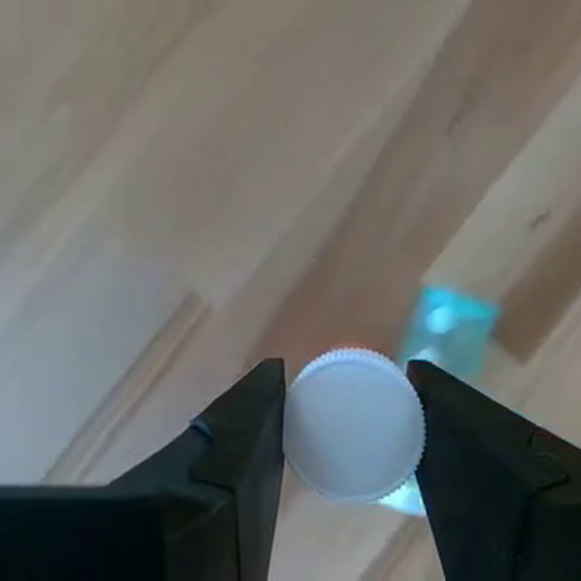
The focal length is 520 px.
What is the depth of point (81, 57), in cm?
17.4
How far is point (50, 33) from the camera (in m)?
0.174
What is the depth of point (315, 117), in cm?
17.4
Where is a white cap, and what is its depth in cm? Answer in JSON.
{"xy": [355, 420], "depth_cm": 9.4}
